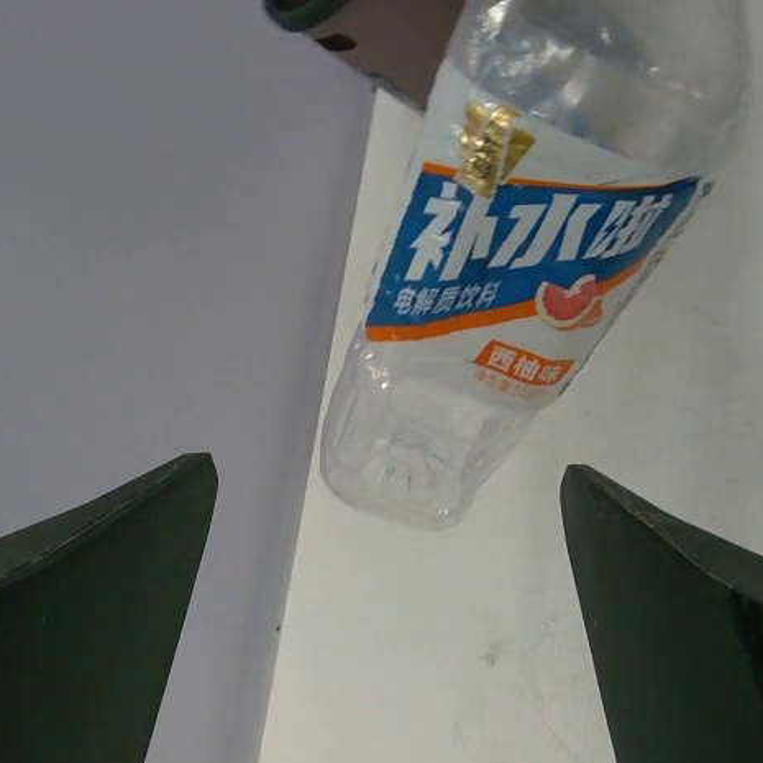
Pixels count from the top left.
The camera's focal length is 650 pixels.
fingers to the bottle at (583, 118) how far
(1) 8.4 centimetres (2) 12.8 centimetres
Answer: (1) 8.4 centimetres
